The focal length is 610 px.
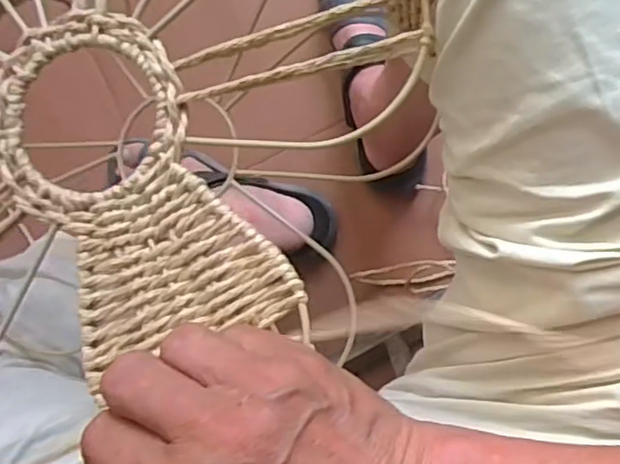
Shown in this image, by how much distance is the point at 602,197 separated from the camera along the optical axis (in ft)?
0.819

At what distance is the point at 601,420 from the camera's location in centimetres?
28.3

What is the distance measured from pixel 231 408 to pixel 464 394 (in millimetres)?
160

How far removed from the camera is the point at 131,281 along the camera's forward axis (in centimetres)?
31.2

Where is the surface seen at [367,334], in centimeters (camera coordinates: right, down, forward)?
(7.5, 12.6, 74.8)

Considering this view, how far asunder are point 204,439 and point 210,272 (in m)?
0.093

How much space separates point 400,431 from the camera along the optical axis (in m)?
0.256

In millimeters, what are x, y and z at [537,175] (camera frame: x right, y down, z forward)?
(101, -25, 258)

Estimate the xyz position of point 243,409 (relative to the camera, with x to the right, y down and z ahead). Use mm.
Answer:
(-23, 66, 232)

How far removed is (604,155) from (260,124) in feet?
1.832

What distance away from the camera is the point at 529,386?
0.313 m

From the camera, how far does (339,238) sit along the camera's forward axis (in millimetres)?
774

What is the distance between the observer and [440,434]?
25.9cm

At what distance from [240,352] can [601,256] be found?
160 millimetres

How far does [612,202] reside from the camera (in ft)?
0.810

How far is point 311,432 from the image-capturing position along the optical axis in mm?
235
